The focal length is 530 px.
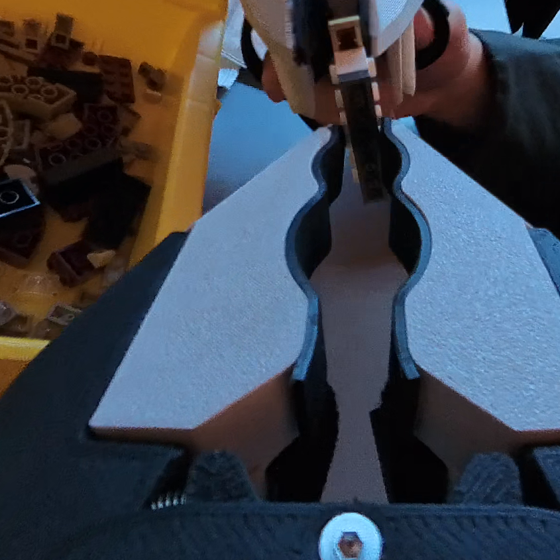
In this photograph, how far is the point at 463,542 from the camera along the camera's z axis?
0.05 meters

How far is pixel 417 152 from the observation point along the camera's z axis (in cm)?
11.1

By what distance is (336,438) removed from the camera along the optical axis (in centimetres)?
26.8

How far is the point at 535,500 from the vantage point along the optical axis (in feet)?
0.20

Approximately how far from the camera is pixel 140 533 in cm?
6.0

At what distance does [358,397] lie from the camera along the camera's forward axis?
282 millimetres
